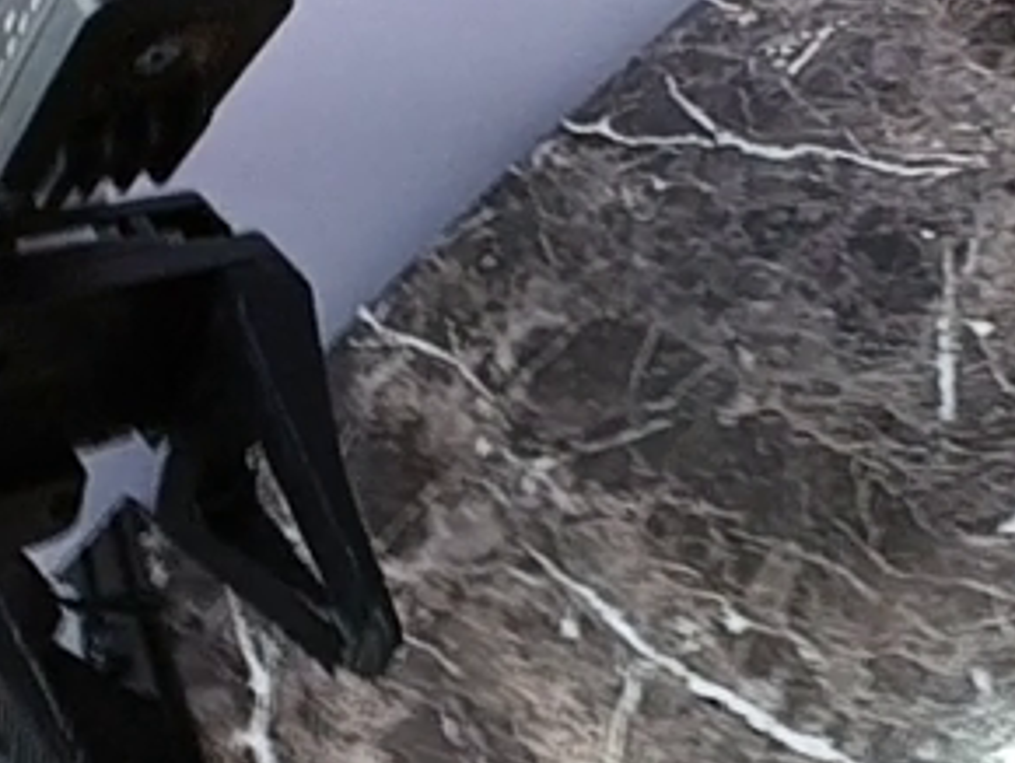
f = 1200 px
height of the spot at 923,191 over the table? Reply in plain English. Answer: The spot at 923,191 is 0.000 metres above the table.
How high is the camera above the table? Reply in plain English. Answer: The camera is 0.313 metres above the table.
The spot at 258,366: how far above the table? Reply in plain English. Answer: The spot at 258,366 is 0.219 metres above the table.
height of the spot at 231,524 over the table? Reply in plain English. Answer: Measured up from the table, the spot at 231,524 is at 0.194 metres.
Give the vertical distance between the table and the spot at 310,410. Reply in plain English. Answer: Measured up from the table, the spot at 310,410 is at 0.208 metres.
